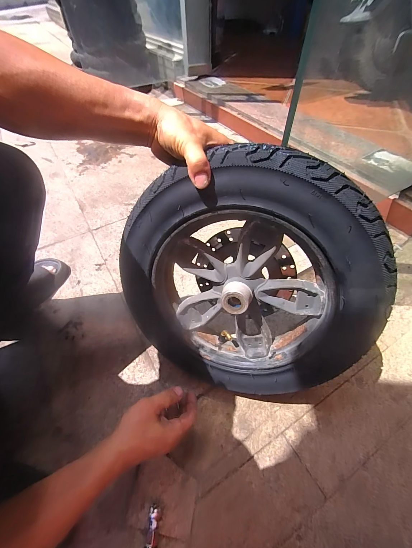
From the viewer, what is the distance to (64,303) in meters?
0.60

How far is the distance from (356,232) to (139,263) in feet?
0.95

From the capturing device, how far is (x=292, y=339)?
38.5 cm

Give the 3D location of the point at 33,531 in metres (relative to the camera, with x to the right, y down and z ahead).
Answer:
(-0.162, 0.242, 0.226)

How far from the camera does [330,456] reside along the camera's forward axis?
400 mm

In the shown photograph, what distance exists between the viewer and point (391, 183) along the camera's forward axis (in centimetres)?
69.3

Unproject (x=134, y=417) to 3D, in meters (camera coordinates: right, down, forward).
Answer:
(-0.093, 0.187, 0.313)

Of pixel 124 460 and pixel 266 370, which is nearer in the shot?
pixel 124 460

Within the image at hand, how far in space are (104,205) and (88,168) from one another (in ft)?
0.96

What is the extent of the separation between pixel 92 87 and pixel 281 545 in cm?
63.7

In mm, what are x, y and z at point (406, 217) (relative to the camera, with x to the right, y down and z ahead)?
(566, -161, 680)

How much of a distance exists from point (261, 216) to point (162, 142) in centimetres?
15.1

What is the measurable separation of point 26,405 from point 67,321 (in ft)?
0.59

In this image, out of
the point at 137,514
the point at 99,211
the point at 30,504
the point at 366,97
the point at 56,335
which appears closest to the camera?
the point at 30,504

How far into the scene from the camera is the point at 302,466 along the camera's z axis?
39.4 cm

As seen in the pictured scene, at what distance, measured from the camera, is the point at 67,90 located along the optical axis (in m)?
0.26

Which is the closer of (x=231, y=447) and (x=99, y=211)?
(x=231, y=447)

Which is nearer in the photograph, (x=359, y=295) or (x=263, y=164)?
(x=263, y=164)

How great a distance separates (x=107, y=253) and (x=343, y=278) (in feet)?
2.02

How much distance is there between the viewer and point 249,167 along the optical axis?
0.27m

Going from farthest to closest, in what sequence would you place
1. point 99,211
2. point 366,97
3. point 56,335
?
point 366,97, point 99,211, point 56,335

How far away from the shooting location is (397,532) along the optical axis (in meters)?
0.34

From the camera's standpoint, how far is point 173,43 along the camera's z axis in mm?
1471
